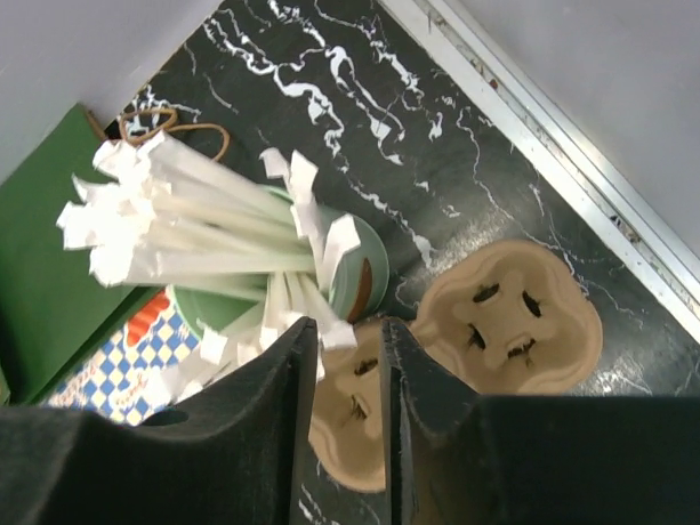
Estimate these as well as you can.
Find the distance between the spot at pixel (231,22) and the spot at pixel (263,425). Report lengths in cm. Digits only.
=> 46.9
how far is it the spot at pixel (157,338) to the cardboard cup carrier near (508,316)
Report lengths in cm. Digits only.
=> 27.6
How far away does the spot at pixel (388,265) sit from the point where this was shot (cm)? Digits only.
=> 42.6
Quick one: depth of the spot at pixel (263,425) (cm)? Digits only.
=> 8.3
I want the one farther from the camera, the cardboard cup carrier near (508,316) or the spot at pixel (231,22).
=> spot at pixel (231,22)
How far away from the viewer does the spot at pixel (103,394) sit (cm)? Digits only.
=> 41.4
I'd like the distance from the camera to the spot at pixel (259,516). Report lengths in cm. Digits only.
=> 8.0
